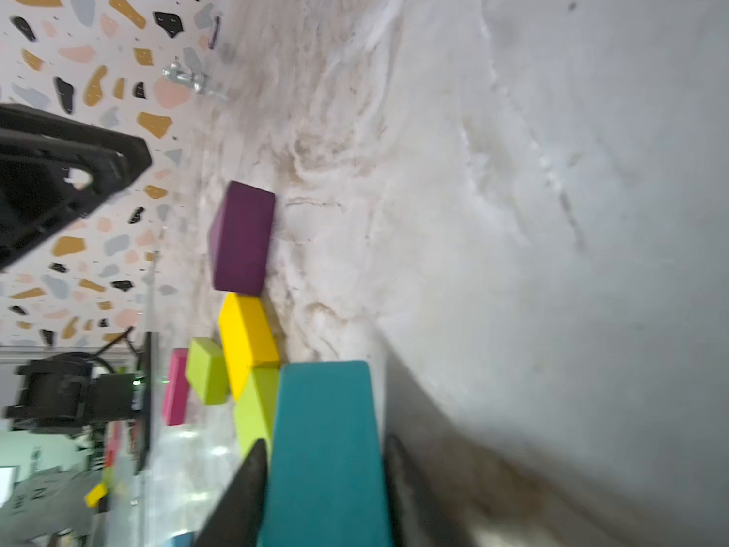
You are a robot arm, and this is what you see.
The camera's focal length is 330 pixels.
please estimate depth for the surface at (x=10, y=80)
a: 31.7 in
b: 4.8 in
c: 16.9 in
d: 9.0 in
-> c
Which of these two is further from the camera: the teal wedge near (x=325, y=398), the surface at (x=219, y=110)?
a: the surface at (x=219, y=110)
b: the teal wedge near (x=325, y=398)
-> a
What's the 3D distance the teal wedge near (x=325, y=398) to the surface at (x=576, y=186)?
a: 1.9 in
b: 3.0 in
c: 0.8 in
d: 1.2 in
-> b
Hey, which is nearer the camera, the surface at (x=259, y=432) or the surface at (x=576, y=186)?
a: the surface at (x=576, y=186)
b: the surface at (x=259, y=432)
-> a
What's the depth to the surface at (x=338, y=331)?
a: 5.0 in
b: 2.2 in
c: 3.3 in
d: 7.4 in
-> a
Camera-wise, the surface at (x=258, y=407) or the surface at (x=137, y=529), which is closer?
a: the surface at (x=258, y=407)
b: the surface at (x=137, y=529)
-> a
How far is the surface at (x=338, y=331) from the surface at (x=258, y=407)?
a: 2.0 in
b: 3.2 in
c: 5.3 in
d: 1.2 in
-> a
